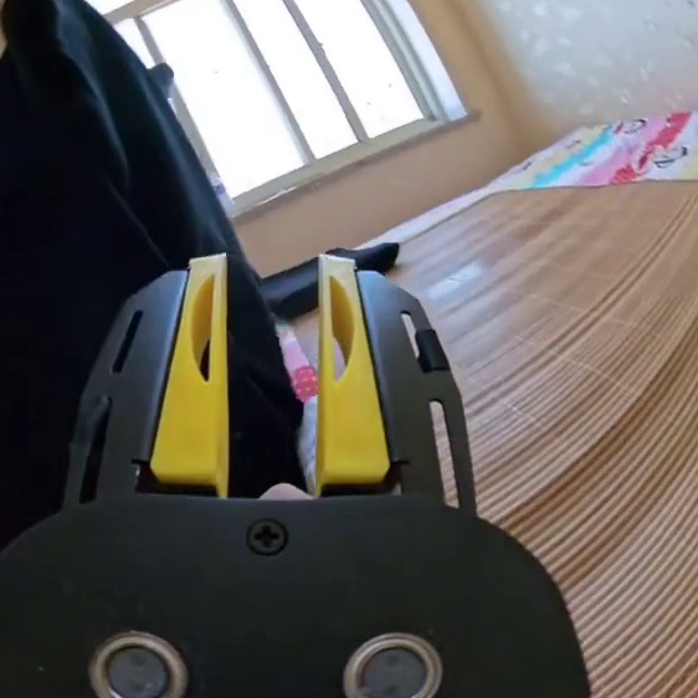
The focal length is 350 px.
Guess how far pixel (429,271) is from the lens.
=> I'd say 94 cm.
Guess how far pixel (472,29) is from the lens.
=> I'd say 149 cm.
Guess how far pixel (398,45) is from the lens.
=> I'd say 164 cm.
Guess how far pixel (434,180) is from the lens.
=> I'd say 179 cm.
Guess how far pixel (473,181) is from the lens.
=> I'd say 183 cm.
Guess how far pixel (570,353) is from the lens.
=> I'd say 46 cm.
